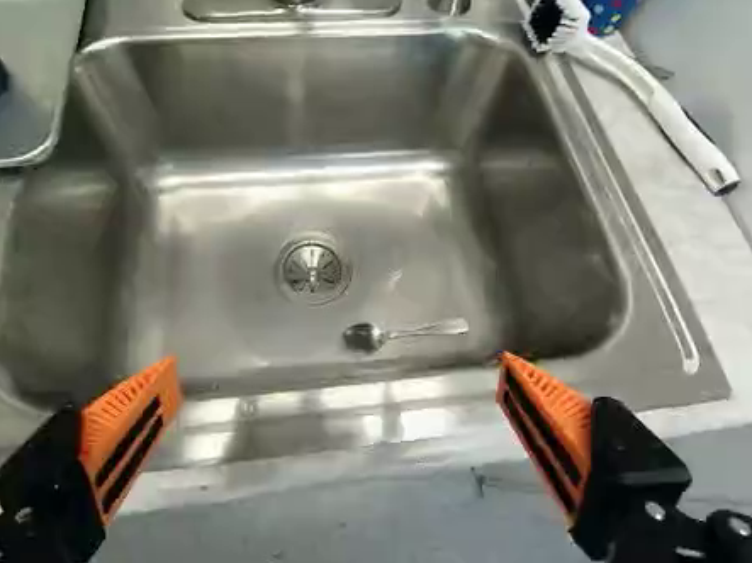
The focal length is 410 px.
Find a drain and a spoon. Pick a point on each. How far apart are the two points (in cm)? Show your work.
Drain: at (313, 272), depth ~ 58.0 cm
Spoon: at (365, 338), depth ~ 53.4 cm
Gap in the image plane ~ 11.2 cm
Depth gap = 58.0 - 53.4 = 4.6 cm
Distance = sqrt(gap in the image plane**2 + depth gap**2) = sqrt(11.2**2 + 4.6**2) = 12.1 cm
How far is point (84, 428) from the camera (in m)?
0.127
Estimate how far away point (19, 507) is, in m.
0.101
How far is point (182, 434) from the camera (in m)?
0.287
